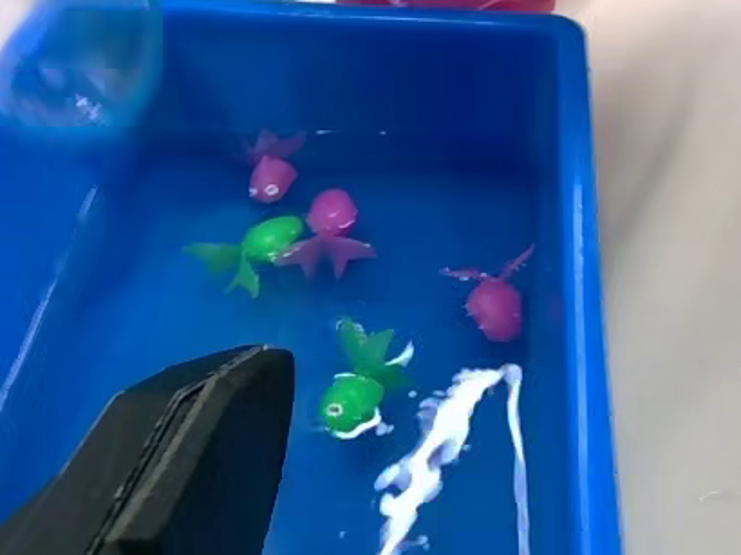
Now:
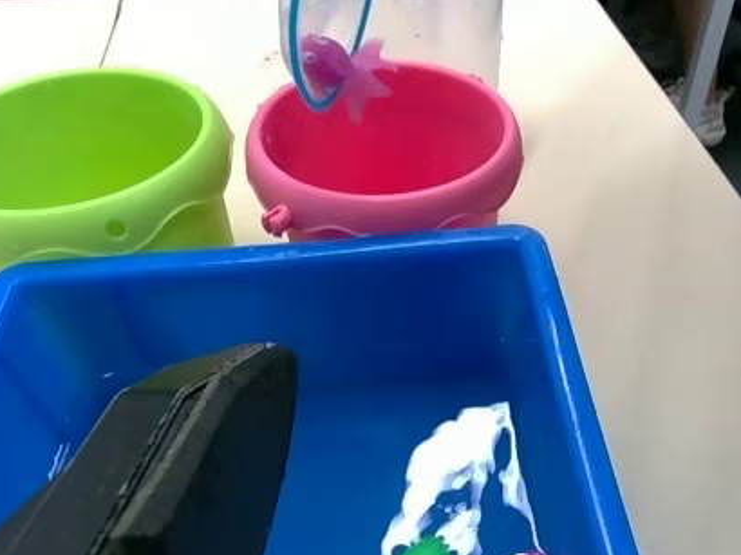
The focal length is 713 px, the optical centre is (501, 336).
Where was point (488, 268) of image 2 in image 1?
[526, 58]
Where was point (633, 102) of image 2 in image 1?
out of view
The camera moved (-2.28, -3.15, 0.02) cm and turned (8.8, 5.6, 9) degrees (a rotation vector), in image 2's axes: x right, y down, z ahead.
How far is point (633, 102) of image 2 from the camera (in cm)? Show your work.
Same point in image 1: out of view, so can't triangulate
Estimated depth ≈ 46.5 cm
